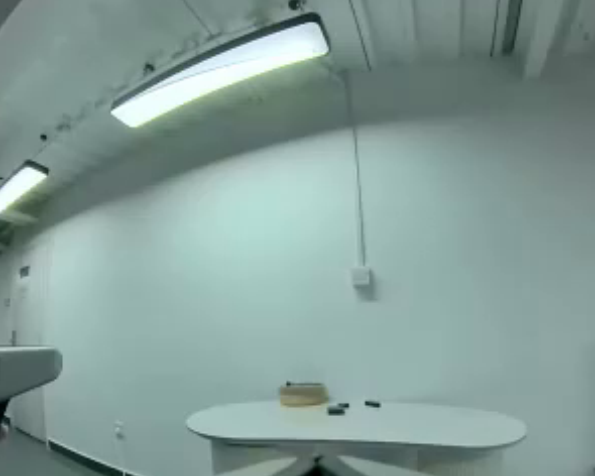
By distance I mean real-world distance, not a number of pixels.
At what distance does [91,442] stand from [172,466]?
93.1 cm

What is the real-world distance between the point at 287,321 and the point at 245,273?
0.382 metres

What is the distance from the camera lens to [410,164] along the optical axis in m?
1.531

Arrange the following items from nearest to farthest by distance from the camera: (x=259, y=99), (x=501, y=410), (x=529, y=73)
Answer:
(x=501, y=410) < (x=529, y=73) < (x=259, y=99)

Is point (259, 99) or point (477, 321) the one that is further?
point (259, 99)

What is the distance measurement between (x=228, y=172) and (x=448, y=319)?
1553mm

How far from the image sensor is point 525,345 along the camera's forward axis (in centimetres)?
106.0

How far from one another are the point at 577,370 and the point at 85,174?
4.004 meters

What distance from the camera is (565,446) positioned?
83.5cm

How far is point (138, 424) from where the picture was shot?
1685 mm

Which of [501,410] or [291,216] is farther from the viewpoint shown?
[291,216]

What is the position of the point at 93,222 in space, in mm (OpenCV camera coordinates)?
(-1795, -191, 2478)

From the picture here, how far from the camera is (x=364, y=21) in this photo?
5.041 ft

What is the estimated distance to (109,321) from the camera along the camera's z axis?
204.2cm

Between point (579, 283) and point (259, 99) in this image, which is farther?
point (259, 99)

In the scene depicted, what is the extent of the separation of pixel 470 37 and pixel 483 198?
1032 mm

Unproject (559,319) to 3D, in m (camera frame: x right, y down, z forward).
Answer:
(1.149, 0.309, 1.036)

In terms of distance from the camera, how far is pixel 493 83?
1.506 meters

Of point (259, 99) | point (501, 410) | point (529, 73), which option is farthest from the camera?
point (259, 99)

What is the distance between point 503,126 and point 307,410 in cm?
171.1

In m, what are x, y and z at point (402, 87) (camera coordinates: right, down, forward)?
(0.596, -0.900, 1.702)

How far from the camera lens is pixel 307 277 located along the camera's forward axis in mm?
1544

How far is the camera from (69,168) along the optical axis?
8.733ft
